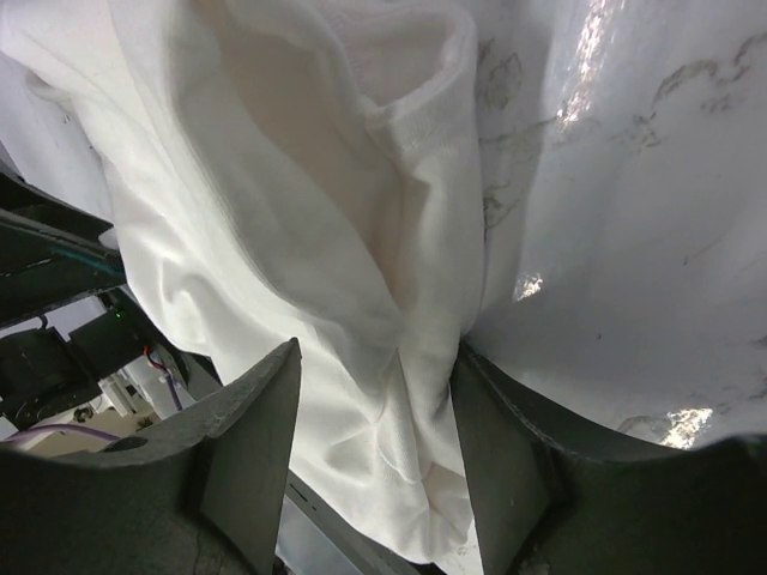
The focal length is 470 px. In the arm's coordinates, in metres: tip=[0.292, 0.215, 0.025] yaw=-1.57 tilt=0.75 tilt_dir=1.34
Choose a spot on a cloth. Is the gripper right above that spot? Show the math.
Cloth: at (283, 143)
Going straight down, the gripper lands at: (375, 354)
Gap right in the picture ≈ -0.022 m
Gap up in the picture ≈ 0.066 m
Picture right, in the arm's axes = (cos(yaw), sin(yaw)) = (cos(-1.57), sin(-1.57)) = (0.001, -1.000)
Picture up, in the arm's axes = (-sin(yaw), cos(yaw)) = (1.000, 0.001)
Move = gap right × picture right + gap up × picture up = -0.022 × (0.001, -1.000) + 0.066 × (1.000, 0.001) = (0.066, 0.022) m
New position = tip + move = (0.292, 0.215) + (0.066, 0.022) = (0.358, 0.237) m
Distance to move = √(0.066² + 0.022²) = 0.070 m
Lined up (within 0.02 m)? 0.070 ≥ 0.02, so no
